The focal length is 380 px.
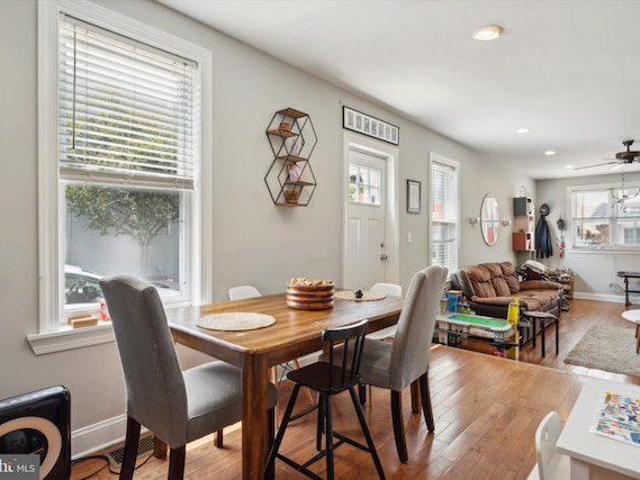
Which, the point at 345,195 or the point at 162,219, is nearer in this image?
the point at 162,219

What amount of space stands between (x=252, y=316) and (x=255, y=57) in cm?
203

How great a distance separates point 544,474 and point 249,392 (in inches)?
36.5

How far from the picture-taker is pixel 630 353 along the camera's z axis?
14.2ft

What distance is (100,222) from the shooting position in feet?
7.19

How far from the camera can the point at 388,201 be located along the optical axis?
4.38 meters

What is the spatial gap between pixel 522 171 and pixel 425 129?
3.99 m

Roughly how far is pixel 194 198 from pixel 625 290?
844 centimetres

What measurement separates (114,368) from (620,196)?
933cm

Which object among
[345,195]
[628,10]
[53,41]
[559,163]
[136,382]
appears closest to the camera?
[136,382]

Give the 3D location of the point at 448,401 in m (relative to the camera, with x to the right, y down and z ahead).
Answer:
(0.91, 1.14, 2.71)

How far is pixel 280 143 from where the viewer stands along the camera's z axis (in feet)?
10.1

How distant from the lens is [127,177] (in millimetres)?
2241

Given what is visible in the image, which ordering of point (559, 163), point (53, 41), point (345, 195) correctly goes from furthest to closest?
point (559, 163), point (345, 195), point (53, 41)

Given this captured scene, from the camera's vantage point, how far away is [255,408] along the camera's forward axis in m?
1.38

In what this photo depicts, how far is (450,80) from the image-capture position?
3415 millimetres

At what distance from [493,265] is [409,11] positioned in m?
4.54

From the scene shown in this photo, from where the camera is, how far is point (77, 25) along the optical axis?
6.64ft

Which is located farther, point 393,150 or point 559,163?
point 559,163

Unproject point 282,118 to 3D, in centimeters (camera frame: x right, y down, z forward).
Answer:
(-30, -98, 309)

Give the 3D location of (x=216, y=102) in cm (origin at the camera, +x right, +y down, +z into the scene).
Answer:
(-71, -94, 264)

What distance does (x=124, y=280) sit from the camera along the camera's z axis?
1.39 meters

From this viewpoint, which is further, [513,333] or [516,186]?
[516,186]
